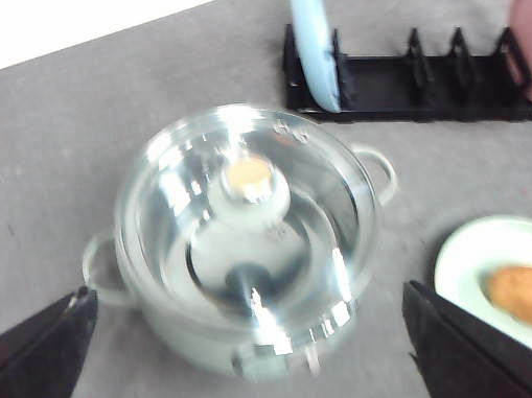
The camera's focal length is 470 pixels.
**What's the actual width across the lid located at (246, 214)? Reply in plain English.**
The width across the lid located at (246, 214) works out to 23.2 centimeters.

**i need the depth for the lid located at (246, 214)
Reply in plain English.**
The lid located at (246, 214) sits 39.7 centimeters from the camera.

